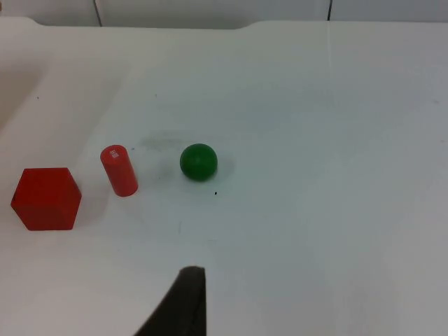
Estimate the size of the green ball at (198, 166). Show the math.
True span ≈ 4.4 cm
Edges: (198, 143), (198, 180)
Apparent span = 180 − 143 = 37 px
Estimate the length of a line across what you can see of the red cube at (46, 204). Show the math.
True span ≈ 6.7 cm
Edges: (46, 168), (46, 229)
Apparent span = 229 − 168 = 61 px
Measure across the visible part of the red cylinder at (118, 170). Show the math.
True span ≈ 2.8 cm
Edges: (108, 175), (131, 165)
Apparent span = √((131 − 108)² + (175 − 165)²) = 25 px
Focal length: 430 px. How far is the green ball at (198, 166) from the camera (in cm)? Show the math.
Distance = focal length × true span / apparent span = 430 × 4.4 / 37 = 51.1 cm
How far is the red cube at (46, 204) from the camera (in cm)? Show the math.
Distance = focal length × true span / apparent span = 430 × 6.7 / 61 = 47.2 cm
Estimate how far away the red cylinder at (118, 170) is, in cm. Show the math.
Distance = focal length × true span / apparent span = 430 × 2.8 / 25 = 48.2 cm
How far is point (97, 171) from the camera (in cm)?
53.1
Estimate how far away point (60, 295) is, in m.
0.42
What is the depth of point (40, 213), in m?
0.45
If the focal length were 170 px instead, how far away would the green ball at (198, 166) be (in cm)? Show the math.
Distance = focal length × true span / apparent span = 170 × 4.4 / 37 = 20.2 cm
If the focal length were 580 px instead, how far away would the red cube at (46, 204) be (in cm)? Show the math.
Distance = focal length × true span / apparent span = 580 × 6.7 / 61 = 63.7 cm
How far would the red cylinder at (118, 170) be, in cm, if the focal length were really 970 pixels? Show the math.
Distance = focal length × true span / apparent span = 970 × 2.8 / 25 = 108.6 cm
